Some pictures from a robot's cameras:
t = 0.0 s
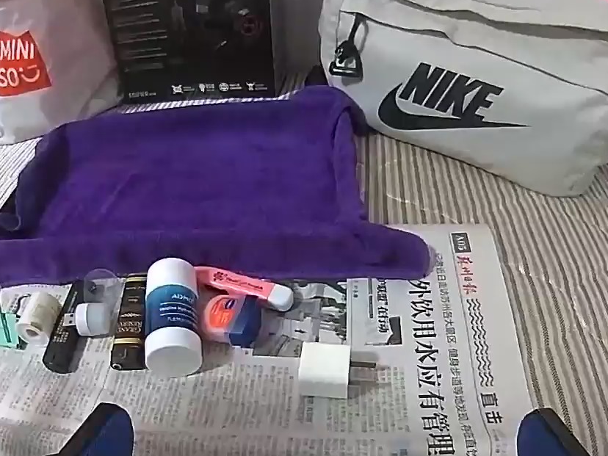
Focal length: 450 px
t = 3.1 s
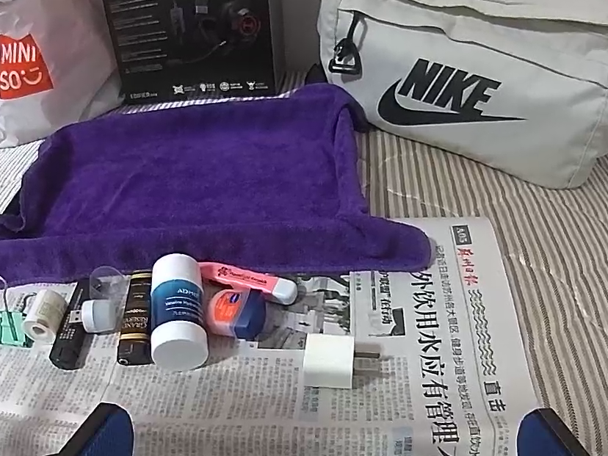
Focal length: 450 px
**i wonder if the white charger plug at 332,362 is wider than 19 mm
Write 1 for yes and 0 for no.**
1

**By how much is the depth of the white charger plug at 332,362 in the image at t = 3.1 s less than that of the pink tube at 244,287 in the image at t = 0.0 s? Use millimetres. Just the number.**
54

